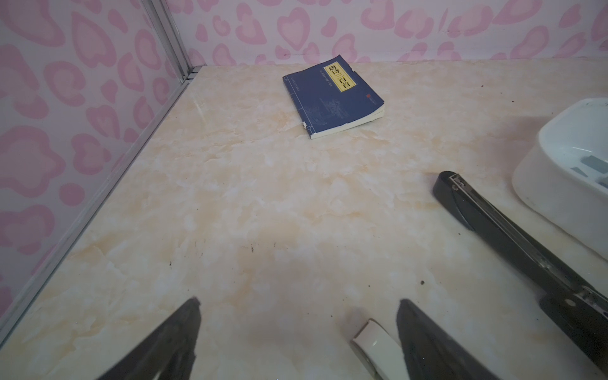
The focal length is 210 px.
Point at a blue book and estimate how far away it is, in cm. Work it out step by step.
Pixel: (332, 95)
Edge pixels: (297, 110), (367, 83)
Span in the image = sqrt((367 - 297)^2 + (110 - 83)^2) = 75 px
Physical span ≈ 13.1 cm
Distance from the camera = focal length * physical span / span in the image = 210 * 13.1 / 75 = 36.7 cm
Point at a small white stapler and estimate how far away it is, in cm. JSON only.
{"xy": [374, 342], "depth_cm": 16.5}
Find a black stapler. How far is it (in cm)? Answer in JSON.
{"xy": [493, 226], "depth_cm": 21.4}
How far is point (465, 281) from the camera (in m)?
0.212
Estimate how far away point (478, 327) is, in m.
0.190
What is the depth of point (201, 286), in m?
0.229
